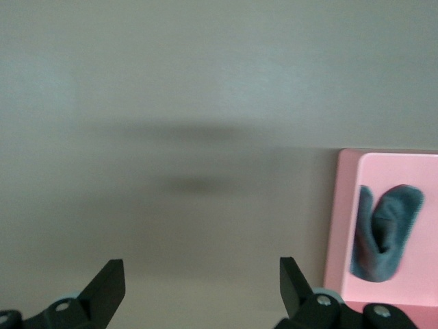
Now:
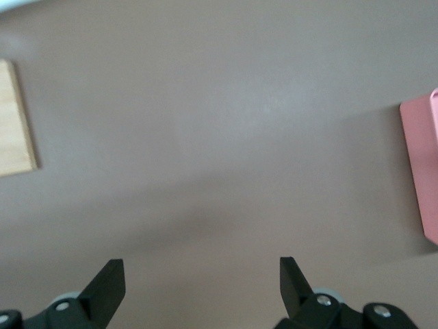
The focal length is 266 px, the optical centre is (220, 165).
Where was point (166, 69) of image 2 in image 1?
[75, 27]
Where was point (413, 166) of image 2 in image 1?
[331, 223]
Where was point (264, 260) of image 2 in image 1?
[145, 273]
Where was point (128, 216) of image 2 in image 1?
[5, 187]
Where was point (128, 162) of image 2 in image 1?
[13, 127]
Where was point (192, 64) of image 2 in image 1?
[107, 30]
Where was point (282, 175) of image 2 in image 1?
[184, 190]
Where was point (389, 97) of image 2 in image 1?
[330, 138]
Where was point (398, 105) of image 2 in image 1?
[339, 149]
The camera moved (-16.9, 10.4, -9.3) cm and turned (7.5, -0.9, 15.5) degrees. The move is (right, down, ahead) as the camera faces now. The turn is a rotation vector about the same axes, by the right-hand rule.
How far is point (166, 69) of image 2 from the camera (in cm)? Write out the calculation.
In image 1: (75, 27)
Lens distortion: small
With the camera's turn undone = (75, 27) rotated by (-7.5, 0.9, -15.5) degrees = (62, 109)
Shift in x = 62 - 166 = -104 px
Pixels from centre = 62 - 220 = -158 px
Depth = (focal length * move right - pixels from centre * move ahead) / shift = (266 * (-16.9) - (-158) * (-9.3)) / (-104) = (-4495.4 - 1469.4) / (-104) = -5964.8 / (-104) = 57.4 cm
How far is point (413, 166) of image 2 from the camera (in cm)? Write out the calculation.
In image 1: (331, 223)
Lens distortion: small
With the camera's turn undone = (331, 223) rotated by (-7.5, 0.9, -15.5) degrees = (356, 227)
Shift in y = 227 - 166 = 61 px
Pixels from centre = 227 - 165 = 62 px
Depth = (focal length * move down - pixels from centre * move ahead) / shift = (266 * 10.4 - 62 * (-9.3)) / 61 = (2766.4 - (-576.6)) / 61 = 3343 / 61 = 54.8 cm
